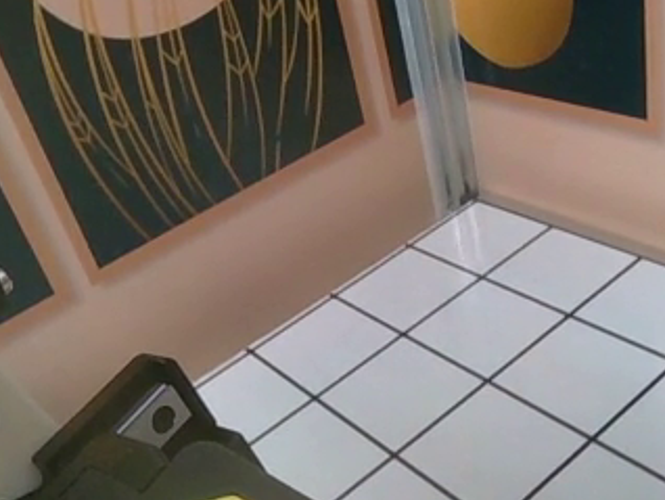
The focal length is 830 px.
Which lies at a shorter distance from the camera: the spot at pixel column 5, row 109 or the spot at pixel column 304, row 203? spot at pixel column 5, row 109
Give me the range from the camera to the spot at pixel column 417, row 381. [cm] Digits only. 66.8
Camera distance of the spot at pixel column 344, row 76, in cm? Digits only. 82.2
